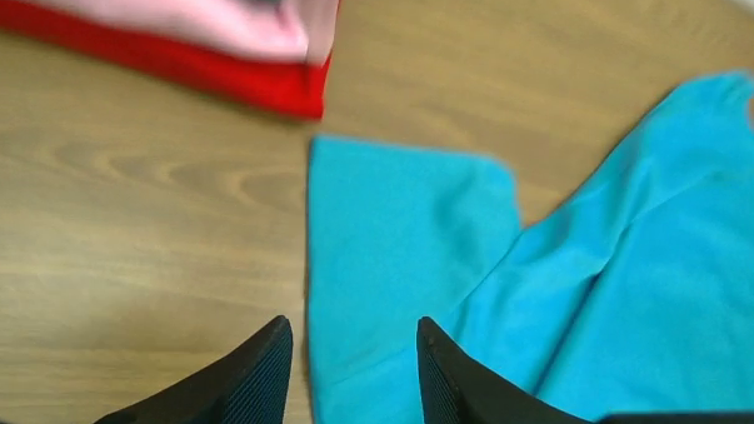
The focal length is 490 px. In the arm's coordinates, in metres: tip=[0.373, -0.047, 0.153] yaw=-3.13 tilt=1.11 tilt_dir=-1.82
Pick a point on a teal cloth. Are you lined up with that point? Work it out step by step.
Teal cloth: pixel (625, 303)
Where the gripper would land if lowered straight down: (254, 336)
Offset right in the image ≈ 0.297 m
Offset up in the image ≈ 0.028 m
Image right, in the arm's axes = (cos(yaw), sin(yaw)) = (cos(-3.13), sin(-3.13)) = (-1.000, -0.012)
Image up, in the arm's axes = (-sin(yaw), cos(yaw)) = (0.012, -1.000)
Move = offset right · image right + offset up · image up = 0.297 · (-1.000, -0.012) + 0.028 · (0.012, -1.000) = (-0.297, -0.032) m
Target = tip + move = (0.373, -0.047) + (-0.297, -0.032) = (0.076, -0.079) m
Distance to move = √((-0.297)² + (-0.032)²) = 0.299 m
Lined up (within 0.02 m)? 0.299 ≥ 0.02, so no
